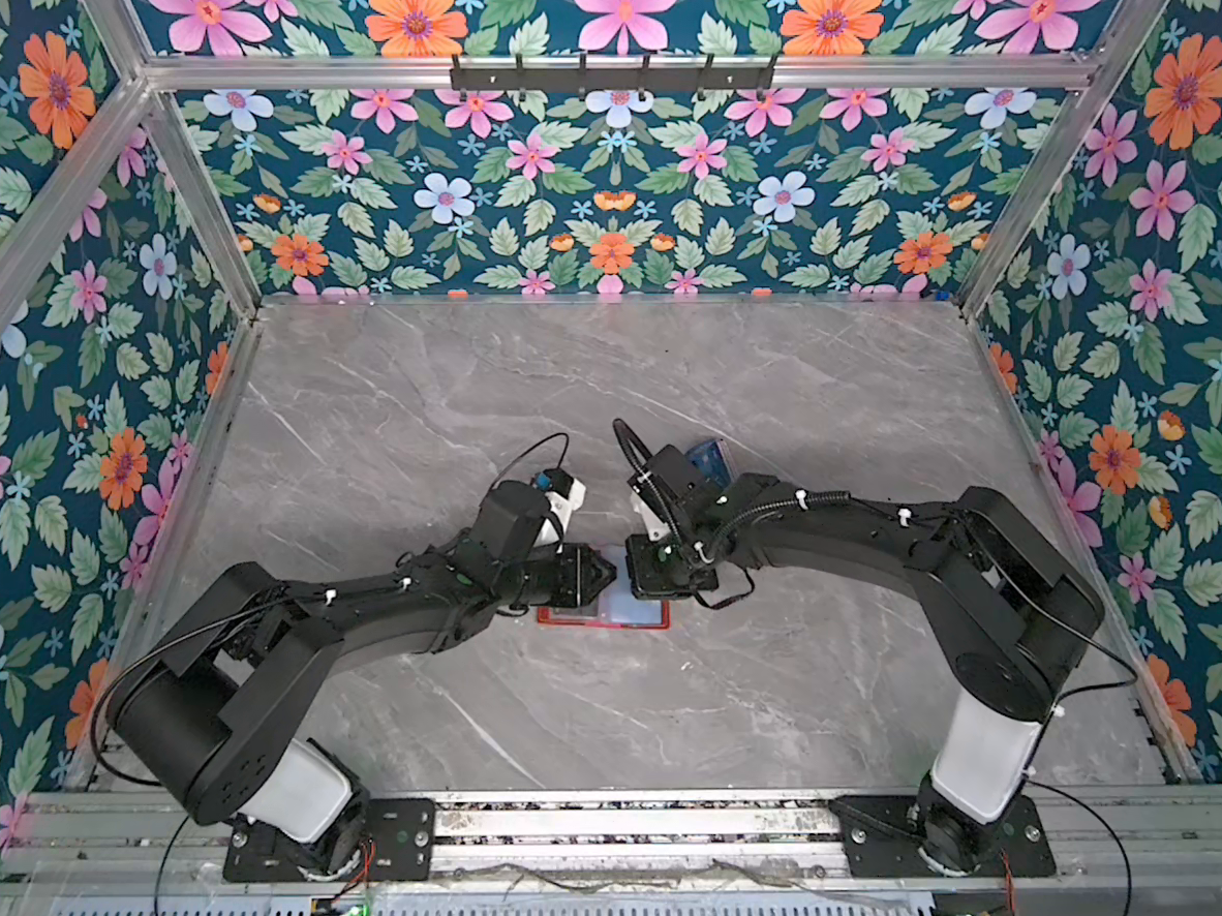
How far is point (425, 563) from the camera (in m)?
0.67
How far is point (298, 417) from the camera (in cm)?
109.4
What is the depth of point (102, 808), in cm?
79.5
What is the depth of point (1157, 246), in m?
0.88
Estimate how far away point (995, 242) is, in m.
1.16
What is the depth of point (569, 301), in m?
1.25
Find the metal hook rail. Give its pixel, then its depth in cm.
(708, 80), 93.2 cm
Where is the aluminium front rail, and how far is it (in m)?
(54, 851), 0.776 m
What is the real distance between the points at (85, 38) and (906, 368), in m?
1.17
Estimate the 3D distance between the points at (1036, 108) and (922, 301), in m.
0.34
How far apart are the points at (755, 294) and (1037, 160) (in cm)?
43.2
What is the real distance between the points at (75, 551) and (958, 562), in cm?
91.4
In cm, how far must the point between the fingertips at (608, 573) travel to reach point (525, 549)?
18.7
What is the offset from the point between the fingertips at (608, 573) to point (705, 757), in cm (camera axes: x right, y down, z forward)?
10.1, 17.8, -7.3
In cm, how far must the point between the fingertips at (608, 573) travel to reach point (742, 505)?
26.1
